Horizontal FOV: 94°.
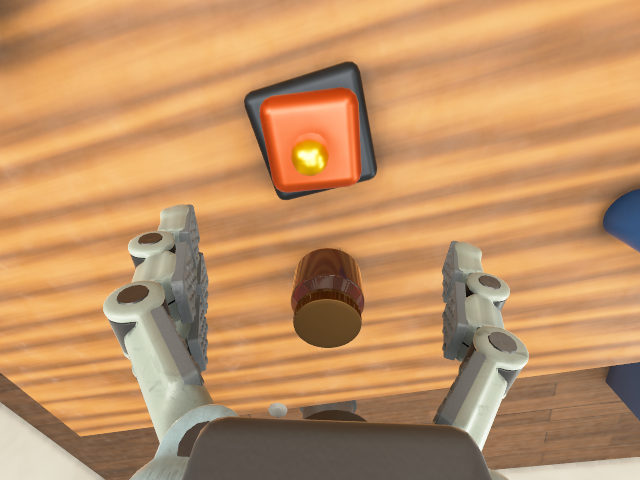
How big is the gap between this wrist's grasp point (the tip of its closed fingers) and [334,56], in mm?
208

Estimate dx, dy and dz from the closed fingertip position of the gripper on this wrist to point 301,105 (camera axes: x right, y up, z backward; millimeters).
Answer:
(-17, 115, -97)

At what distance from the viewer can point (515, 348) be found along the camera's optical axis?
0.287 feet

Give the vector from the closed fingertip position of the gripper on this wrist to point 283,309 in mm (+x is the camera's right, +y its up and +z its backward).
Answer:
(-54, -93, -276)

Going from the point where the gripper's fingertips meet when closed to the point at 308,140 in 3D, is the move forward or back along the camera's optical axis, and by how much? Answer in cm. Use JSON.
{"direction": "forward", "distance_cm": 7.4}

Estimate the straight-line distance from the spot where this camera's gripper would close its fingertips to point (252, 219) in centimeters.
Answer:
22.3

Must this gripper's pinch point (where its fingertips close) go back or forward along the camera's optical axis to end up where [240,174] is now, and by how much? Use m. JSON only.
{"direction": "forward", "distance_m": 0.178}

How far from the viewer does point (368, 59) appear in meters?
0.27

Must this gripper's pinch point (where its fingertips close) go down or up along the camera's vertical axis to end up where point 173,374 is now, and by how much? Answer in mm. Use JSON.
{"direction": "down", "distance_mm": 24}

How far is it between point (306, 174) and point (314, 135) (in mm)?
31

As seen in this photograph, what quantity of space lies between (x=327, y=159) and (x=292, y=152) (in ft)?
0.09

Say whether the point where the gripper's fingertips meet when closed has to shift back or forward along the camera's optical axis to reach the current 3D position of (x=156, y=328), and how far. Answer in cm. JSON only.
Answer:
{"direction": "back", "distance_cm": 7.2}

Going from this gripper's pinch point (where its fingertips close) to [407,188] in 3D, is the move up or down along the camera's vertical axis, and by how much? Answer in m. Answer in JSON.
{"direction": "up", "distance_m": 0.062}

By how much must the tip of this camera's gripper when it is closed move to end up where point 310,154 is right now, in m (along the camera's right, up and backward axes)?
(-0.009, 0.068, -0.072)

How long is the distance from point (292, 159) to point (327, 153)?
27 mm

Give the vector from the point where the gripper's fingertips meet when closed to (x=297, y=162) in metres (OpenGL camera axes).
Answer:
(-0.019, 0.063, -0.076)

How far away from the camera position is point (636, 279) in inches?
14.94

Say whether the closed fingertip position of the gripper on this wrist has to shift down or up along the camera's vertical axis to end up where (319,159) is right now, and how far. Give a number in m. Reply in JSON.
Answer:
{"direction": "up", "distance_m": 0.065}

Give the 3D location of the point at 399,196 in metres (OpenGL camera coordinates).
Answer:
(0.089, 0.048, -0.331)

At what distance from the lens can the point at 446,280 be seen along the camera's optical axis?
13.4 centimetres
